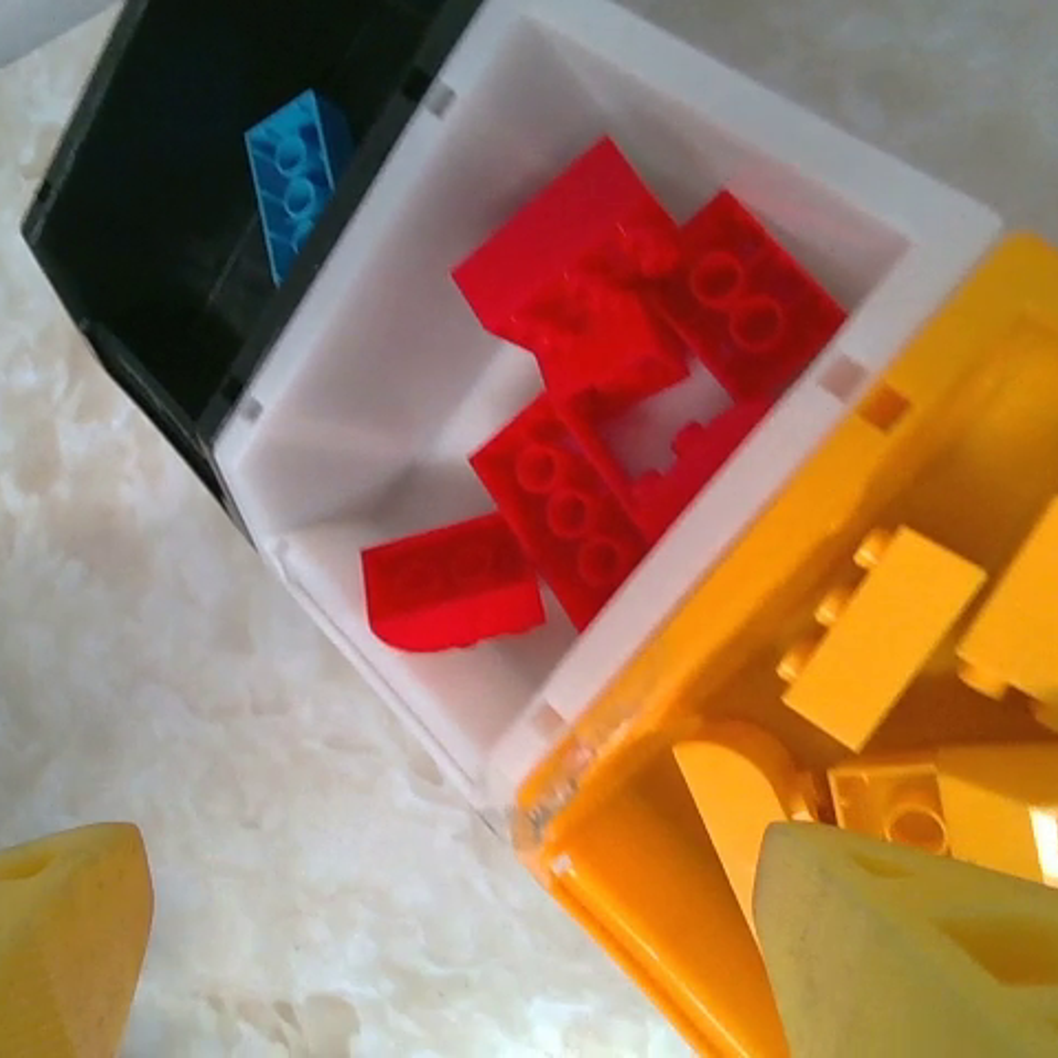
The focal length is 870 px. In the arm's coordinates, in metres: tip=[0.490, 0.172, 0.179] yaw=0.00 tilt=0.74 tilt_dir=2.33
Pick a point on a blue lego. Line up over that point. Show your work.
Blue lego: pixel (298, 148)
Spot straight below the gripper: (773, 702)
Error right in the picture ≈ -0.147 m
Error up in the picture ≈ 0.182 m
Picture right, in the arm's axes = (cos(yaw), sin(yaw)) = (cos(0.00), sin(0.00)) = (1.000, 0.000)
Picture up, in the arm's axes = (-sin(yaw), cos(yaw)) = (0.000, 1.000)
Move = error right · picture right + error up · picture up = -0.147 · (1.000, 0.000) + 0.182 · (0.000, 1.000) = (-0.147, 0.182) m
Goal = tip + move = (0.490, 0.172) + (-0.147, 0.182) = (0.343, 0.354) m
Length of the move = √((-0.147)² + 0.182²) = 0.234 m
Already lined up (within 0.02 m)? 0.234 ≥ 0.02, so no
